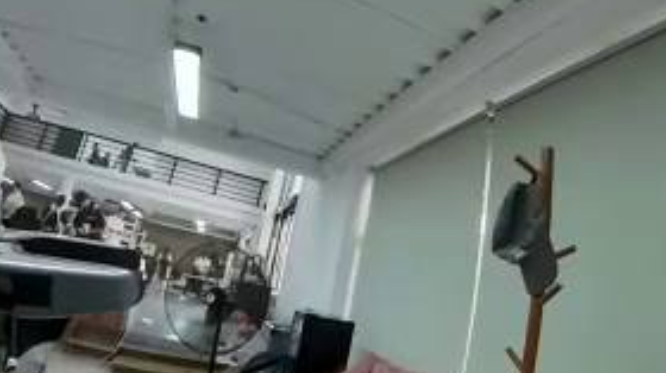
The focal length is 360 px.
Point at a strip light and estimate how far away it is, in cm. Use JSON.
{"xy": [186, 58], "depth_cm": 214.5}
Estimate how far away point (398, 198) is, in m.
3.120
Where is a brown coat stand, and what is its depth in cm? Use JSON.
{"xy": [524, 362], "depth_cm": 82.7}
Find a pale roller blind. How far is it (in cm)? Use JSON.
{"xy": [662, 155], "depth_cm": 115.0}
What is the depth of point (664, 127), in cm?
114.7
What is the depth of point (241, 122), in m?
3.898
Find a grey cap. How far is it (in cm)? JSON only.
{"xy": [519, 236], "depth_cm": 83.5}
